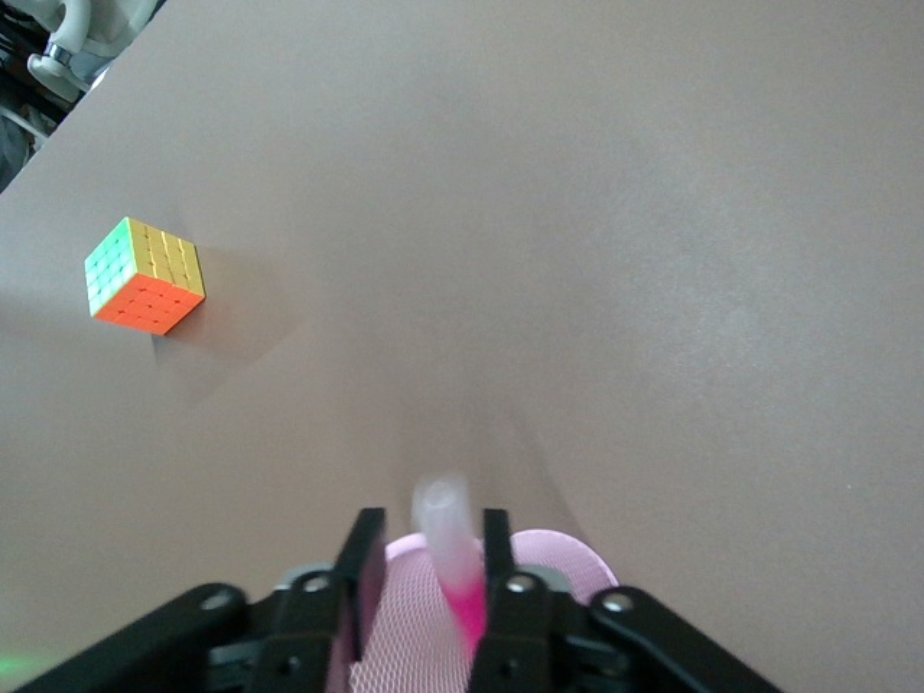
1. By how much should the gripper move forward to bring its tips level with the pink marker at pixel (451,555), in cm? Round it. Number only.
2
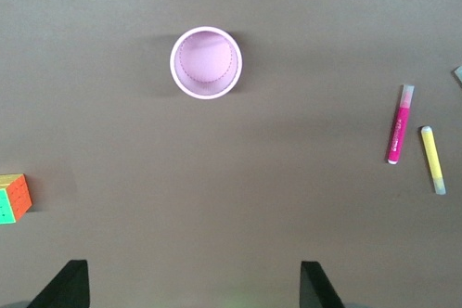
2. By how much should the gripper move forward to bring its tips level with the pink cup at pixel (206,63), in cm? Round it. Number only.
39
